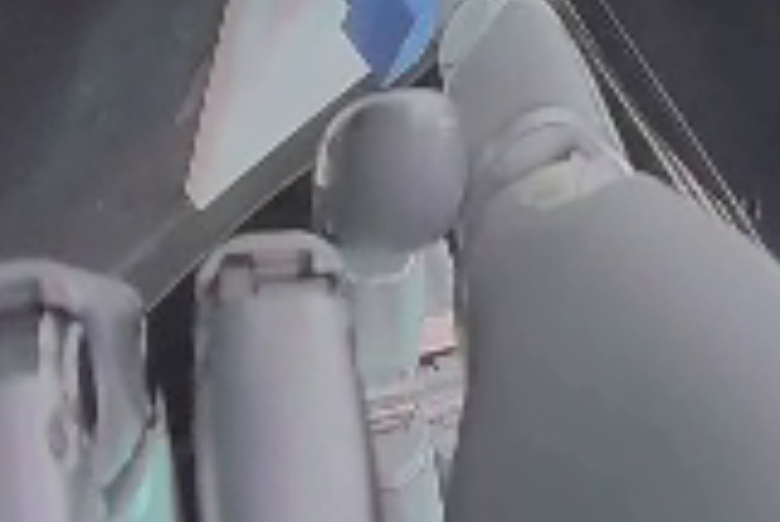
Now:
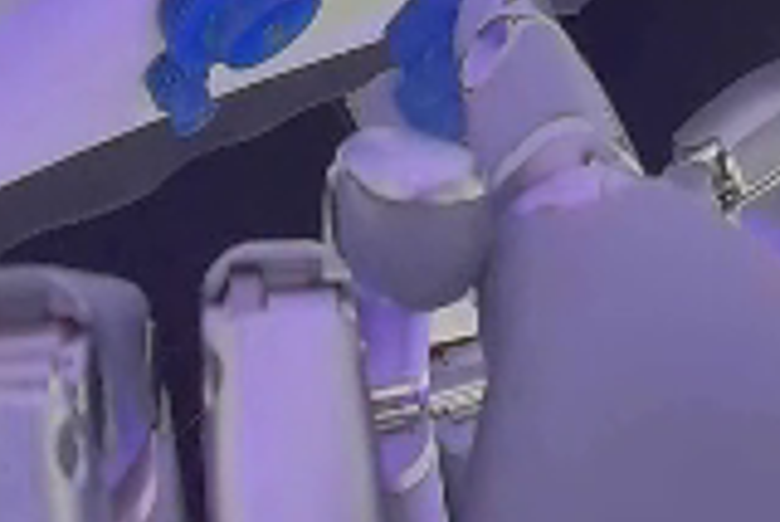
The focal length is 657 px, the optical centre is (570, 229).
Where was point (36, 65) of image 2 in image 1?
out of view
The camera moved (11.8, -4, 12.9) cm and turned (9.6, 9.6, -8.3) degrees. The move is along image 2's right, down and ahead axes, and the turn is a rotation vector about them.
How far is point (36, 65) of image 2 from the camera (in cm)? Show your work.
In image 1: out of view, so can't triangulate
Estimated depth ≈ 14.7 cm
